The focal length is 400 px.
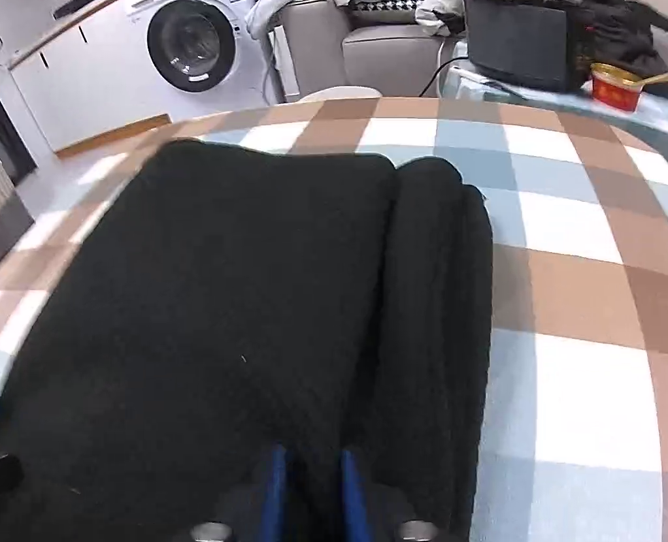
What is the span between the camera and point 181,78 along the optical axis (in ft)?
6.126

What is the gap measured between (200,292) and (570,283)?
0.748 ft

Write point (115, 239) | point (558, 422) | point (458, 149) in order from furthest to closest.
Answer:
point (458, 149), point (115, 239), point (558, 422)

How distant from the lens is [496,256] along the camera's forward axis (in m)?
0.245

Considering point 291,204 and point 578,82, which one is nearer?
point 291,204

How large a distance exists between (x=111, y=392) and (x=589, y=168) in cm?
43.0

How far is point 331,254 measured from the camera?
0.228 m

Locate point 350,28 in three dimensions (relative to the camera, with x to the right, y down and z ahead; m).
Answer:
(0.086, -1.080, 1.522)

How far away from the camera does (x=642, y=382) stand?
0.529ft

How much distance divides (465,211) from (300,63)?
1601 millimetres

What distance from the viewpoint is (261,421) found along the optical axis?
0.557ft

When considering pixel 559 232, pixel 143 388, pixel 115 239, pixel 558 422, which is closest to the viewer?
pixel 558 422

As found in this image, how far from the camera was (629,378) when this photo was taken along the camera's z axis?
16.5 cm

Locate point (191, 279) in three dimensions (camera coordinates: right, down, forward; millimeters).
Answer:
(-89, 3, 242)

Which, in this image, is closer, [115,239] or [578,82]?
[115,239]

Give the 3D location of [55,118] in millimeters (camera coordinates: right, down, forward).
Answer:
(-2022, -1295, 2335)

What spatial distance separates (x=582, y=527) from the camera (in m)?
0.118

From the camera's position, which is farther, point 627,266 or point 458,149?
point 458,149

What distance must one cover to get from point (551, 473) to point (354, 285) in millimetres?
134

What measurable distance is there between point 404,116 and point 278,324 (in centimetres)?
33.7

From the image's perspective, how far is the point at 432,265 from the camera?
201 millimetres

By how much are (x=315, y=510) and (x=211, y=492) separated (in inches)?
2.21

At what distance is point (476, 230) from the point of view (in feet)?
0.753
